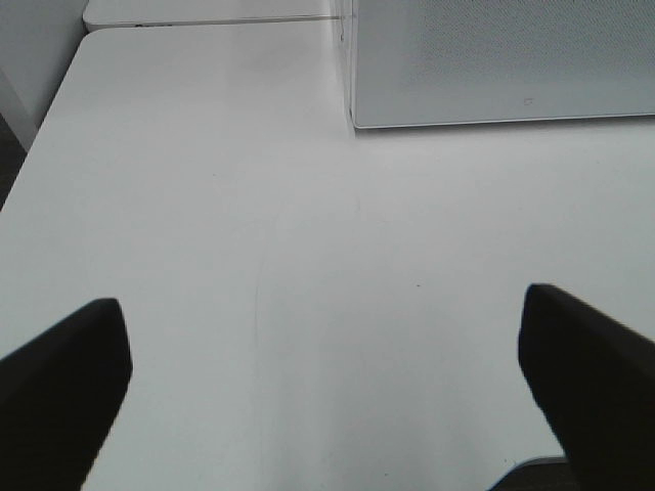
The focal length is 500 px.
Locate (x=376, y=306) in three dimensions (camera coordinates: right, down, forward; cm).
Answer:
(4.1, 6.8, 41.3)

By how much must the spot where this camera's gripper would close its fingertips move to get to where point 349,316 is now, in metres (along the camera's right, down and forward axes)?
(0.019, 0.044, 0.286)

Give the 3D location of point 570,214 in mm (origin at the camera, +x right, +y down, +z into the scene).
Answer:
(226, -8, 469)

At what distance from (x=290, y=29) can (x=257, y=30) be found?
44 mm

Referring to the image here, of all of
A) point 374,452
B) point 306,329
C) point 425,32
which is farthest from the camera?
point 425,32

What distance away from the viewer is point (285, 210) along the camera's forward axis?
1.578 feet

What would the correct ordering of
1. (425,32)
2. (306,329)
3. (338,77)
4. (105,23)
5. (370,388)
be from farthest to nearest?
1. (105,23)
2. (338,77)
3. (425,32)
4. (306,329)
5. (370,388)

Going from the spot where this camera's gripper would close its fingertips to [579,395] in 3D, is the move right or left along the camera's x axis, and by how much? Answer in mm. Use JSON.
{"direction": "right", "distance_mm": 49}

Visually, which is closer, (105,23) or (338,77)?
(338,77)

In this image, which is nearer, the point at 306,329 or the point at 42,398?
the point at 42,398

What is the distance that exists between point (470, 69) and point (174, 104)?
32.9cm

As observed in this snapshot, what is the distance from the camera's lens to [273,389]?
1.216 feet

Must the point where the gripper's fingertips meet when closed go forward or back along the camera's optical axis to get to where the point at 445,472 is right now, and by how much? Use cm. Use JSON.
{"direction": "forward", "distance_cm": 21.3}

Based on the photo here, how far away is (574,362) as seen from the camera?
100mm

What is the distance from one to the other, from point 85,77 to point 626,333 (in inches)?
26.22

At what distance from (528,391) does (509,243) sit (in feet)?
0.436

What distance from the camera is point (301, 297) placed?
1.377ft

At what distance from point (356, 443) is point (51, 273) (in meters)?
0.295

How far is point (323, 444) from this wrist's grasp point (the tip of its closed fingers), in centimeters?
25.4

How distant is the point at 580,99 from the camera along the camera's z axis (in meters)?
0.514

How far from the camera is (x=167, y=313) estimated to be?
16.25 inches

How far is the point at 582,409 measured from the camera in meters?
0.099

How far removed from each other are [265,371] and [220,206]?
0.576 feet

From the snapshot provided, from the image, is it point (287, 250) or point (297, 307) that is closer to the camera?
point (297, 307)

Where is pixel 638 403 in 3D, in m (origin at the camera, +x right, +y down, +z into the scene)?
(0.050, 0.029, 0.082)

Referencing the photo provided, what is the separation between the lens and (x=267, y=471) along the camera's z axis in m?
0.336

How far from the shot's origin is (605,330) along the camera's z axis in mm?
95
